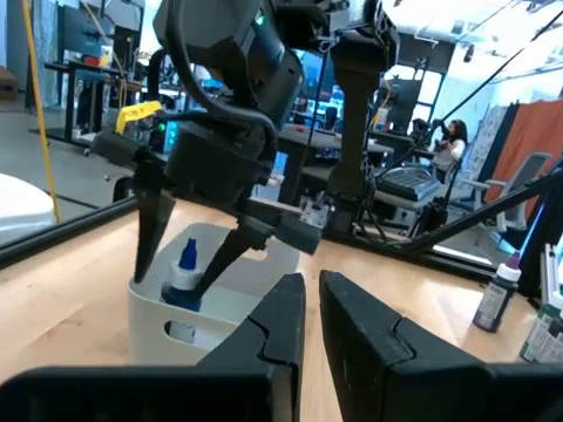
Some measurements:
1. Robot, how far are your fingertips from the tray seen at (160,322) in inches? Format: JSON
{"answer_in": 8.8}
